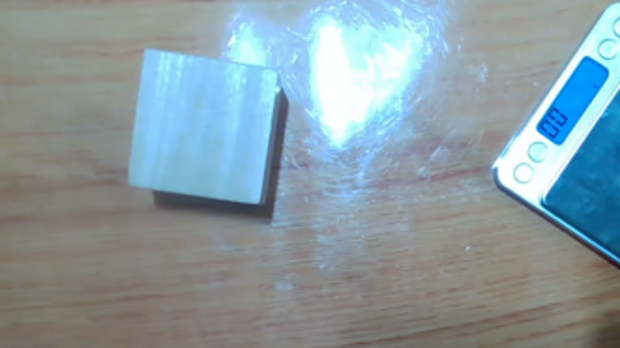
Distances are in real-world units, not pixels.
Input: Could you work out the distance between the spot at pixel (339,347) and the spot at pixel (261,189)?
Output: 10.2cm
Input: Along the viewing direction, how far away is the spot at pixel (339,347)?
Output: 42.3cm
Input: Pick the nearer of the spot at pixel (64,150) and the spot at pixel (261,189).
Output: The spot at pixel (261,189)
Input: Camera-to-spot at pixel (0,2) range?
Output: 43.7cm
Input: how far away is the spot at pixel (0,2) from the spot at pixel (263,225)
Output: 17.1cm
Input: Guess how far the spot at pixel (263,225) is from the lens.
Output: 42.7cm
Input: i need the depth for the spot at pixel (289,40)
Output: 43.0cm
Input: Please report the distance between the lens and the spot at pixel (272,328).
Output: 42.5cm
